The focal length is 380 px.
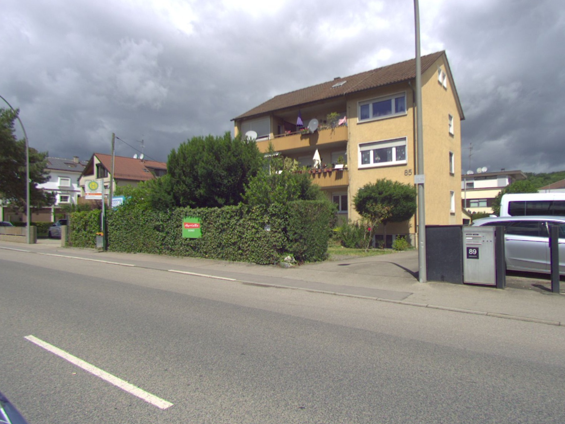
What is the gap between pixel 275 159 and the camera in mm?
12579

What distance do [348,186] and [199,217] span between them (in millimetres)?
13262

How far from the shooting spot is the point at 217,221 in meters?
13.5

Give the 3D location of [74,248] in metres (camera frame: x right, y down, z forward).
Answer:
(-11.11, 1.90, 20.41)

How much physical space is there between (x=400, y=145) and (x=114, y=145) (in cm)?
1746

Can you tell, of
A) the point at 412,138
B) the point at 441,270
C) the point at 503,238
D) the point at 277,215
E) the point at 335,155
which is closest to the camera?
the point at 503,238

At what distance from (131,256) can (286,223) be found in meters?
7.27

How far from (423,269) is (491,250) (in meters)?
2.56

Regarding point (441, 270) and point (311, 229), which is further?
point (311, 229)

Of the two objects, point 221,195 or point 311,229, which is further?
point 221,195

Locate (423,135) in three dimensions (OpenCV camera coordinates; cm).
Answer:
(809, -427, 2129)

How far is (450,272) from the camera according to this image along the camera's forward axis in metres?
8.46

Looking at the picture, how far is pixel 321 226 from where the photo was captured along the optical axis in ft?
42.4

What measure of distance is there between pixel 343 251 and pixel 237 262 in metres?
6.31

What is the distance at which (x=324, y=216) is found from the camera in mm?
13044

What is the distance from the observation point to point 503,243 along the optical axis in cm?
778

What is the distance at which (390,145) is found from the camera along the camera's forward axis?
22.0 metres

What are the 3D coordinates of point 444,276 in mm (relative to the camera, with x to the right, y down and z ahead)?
(3708, 1446, 8503)

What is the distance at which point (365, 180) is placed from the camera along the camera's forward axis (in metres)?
22.8

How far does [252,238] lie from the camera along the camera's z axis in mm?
12419

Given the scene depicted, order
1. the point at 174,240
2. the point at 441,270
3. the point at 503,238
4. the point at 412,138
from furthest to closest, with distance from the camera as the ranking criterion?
the point at 412,138 → the point at 174,240 → the point at 441,270 → the point at 503,238

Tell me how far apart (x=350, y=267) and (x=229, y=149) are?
248 inches

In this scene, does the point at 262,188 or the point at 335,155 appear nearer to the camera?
the point at 262,188
